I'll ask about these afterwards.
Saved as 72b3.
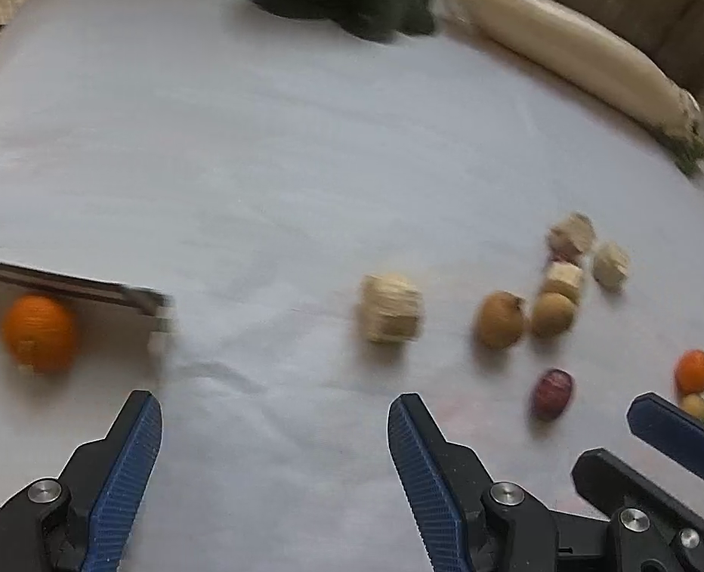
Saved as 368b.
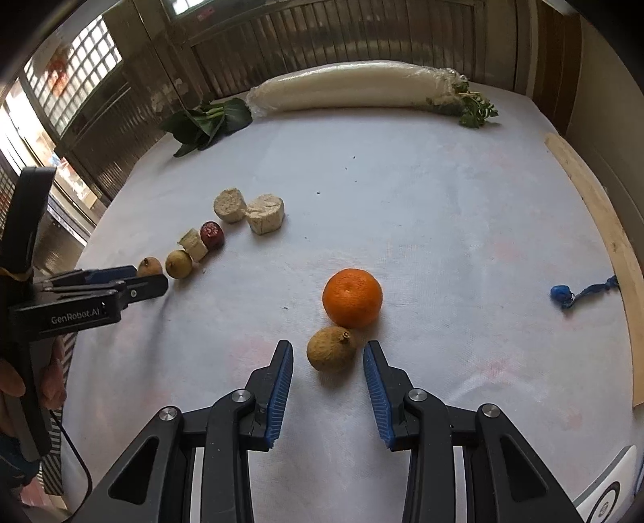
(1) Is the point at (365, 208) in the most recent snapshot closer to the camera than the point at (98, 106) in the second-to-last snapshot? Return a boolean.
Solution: True
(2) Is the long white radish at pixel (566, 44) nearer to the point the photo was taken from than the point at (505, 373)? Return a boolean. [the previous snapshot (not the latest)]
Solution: False
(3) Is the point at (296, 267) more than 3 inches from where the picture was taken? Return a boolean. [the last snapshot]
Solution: True
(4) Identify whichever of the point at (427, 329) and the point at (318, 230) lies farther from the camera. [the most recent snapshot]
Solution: point at (318, 230)
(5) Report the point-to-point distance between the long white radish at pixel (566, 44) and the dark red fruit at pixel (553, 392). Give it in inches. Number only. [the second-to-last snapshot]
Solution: 12.7
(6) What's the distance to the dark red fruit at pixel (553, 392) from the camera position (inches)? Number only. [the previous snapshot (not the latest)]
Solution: 8.5
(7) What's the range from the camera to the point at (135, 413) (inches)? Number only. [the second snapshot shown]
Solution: 5.3
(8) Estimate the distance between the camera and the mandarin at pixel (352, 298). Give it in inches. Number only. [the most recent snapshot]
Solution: 4.7
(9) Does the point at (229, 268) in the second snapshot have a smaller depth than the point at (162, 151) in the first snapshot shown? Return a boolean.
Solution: True
